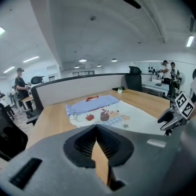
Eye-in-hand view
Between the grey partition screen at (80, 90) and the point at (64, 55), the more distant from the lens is the point at (64, 55).
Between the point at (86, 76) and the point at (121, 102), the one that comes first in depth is the point at (121, 102).
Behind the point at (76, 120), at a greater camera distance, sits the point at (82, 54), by 4.1 meters.
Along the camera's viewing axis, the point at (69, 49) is 3.3 meters out.
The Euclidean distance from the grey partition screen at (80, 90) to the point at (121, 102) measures 0.5 meters.
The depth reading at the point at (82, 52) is 4.2 meters.
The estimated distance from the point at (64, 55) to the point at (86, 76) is 5.4 meters.
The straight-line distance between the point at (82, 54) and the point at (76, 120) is 6.0 meters.
